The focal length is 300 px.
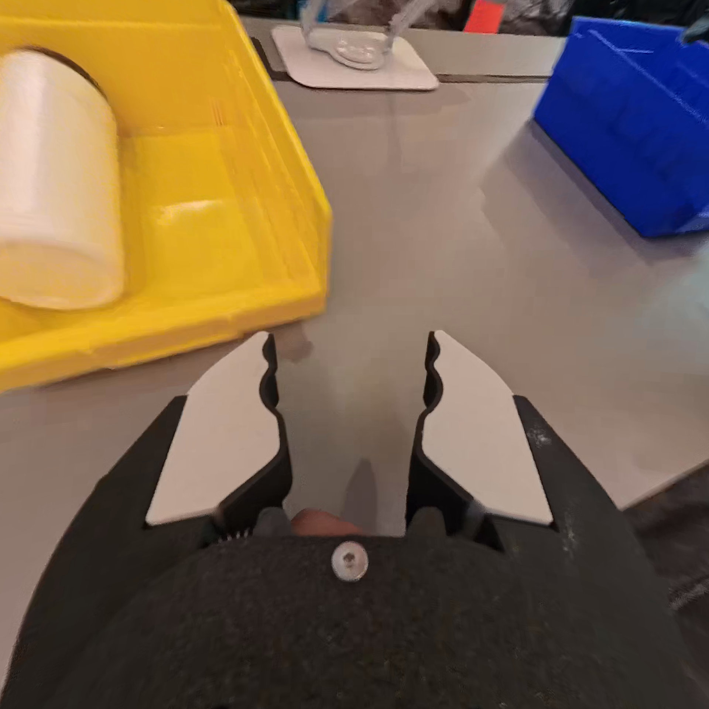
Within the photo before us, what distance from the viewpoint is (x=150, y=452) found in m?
0.072

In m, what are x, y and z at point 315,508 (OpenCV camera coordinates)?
(-0.025, 0.098, 0.190)

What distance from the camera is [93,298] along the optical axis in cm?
21.0

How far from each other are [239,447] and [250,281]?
20.7cm

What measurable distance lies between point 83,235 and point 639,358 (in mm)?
457

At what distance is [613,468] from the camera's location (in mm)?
232

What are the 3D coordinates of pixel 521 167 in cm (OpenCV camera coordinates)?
(22.2, -24.8, 39.5)

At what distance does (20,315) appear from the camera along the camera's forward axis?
20.1 centimetres

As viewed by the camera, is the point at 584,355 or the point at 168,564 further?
the point at 584,355

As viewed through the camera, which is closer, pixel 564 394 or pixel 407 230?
pixel 564 394

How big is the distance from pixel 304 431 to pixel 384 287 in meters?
0.148

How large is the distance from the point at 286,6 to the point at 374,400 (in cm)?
208.7

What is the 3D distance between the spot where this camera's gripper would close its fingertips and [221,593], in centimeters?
11.0

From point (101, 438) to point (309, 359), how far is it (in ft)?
0.464

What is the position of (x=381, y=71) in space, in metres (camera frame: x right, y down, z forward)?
(0.040, -0.420, 0.442)

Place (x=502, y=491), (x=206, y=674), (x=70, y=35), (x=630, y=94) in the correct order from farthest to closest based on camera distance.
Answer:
1. (x=630, y=94)
2. (x=70, y=35)
3. (x=502, y=491)
4. (x=206, y=674)

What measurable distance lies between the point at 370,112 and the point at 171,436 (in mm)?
474

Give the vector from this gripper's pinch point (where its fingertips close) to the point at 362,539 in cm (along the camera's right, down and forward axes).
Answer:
(0.3, 4.3, -9.0)

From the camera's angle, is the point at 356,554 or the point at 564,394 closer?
the point at 356,554

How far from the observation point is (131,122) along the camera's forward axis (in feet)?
0.987

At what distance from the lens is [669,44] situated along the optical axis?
1.426 ft

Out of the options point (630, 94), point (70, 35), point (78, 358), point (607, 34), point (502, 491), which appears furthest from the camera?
point (607, 34)

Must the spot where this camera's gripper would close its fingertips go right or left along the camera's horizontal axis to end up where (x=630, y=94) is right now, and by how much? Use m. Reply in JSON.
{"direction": "right", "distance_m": 0.316}

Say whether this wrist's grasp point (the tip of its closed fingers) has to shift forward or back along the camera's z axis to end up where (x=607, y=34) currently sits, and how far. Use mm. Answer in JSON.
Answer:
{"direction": "forward", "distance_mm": 254}

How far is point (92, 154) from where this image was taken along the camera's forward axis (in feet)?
0.707

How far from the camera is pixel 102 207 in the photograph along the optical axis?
0.206m

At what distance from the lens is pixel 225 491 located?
6.3cm
